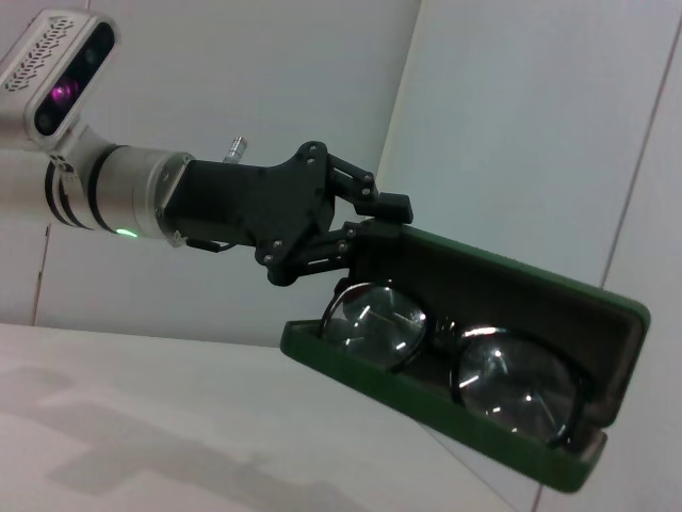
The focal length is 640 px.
(1) Let me know the depth of the case at 512,282.
a. 47.9 cm
b. 73.7 cm
c. 20.3 cm
d. 31.2 cm
Solution: d
(2) Let me know the depth of the tiled white wall at 512,128.
a. 66.2 cm
b. 17.3 cm
c. 8.8 cm
d. 33.8 cm
Solution: a
(3) Let me know the depth of the surface at 220,270.
a. 81.4 cm
b. 25.1 cm
c. 45.2 cm
Solution: a
(4) Let me know the depth of the surface at 103,147.
a. 37.7 cm
b. 211.9 cm
c. 119.2 cm
d. 67.0 cm
Solution: a
(5) Let me know the depth of the surface at 432,106.
a. 162.3 cm
b. 79.3 cm
Solution: b
(6) Let me know the depth of the surface at 227,326.
a. 83.8 cm
b. 8.9 cm
c. 39.7 cm
d. 18.8 cm
Solution: a
(7) which one is more distant the surface at 635,226 or the surface at 566,30
a. the surface at 566,30
b. the surface at 635,226
Solution: a
